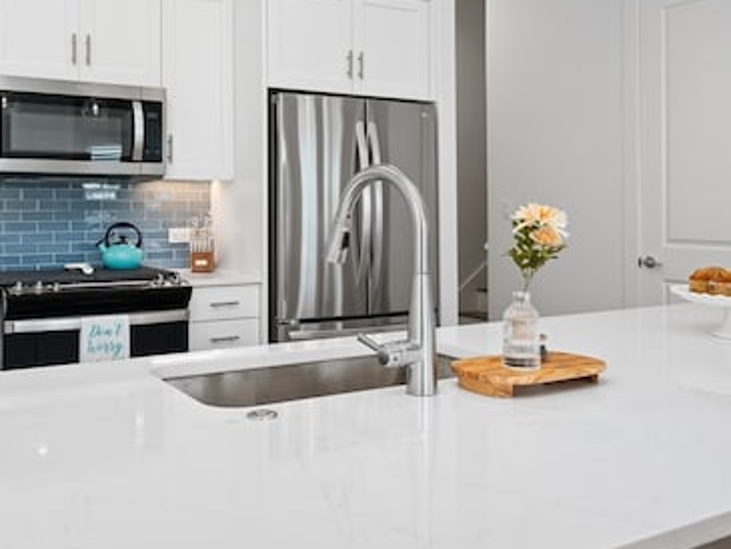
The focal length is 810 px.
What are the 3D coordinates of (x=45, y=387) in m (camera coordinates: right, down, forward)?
(-0.56, 0.20, 1.41)

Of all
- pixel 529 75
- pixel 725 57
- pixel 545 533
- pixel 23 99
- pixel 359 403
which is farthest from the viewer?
pixel 529 75

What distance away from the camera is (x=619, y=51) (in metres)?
4.30

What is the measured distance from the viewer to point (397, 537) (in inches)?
32.4

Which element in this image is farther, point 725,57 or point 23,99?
point 725,57

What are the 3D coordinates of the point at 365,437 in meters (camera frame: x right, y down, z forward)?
(0.00, 0.23, 1.16)

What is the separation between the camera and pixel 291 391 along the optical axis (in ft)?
5.48

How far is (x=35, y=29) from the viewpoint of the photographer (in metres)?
3.25

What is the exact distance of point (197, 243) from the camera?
388 cm

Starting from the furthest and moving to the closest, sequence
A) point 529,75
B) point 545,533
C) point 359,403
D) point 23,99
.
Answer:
point 529,75, point 23,99, point 359,403, point 545,533

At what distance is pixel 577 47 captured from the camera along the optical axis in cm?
454

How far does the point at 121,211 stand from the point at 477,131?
12.7 ft

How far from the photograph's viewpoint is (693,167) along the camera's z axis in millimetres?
3976

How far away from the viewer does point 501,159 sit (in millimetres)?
5072

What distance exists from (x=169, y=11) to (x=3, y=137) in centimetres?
94

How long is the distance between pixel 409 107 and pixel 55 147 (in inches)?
65.2

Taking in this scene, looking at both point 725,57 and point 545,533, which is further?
point 725,57

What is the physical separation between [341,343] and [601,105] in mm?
3041

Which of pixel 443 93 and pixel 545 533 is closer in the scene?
pixel 545 533

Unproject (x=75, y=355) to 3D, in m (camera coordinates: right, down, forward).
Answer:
(-1.12, 0.31, 3.10)

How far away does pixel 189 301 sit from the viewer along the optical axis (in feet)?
11.1

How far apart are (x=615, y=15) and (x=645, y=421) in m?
3.54

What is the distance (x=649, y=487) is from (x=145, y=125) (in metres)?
2.95
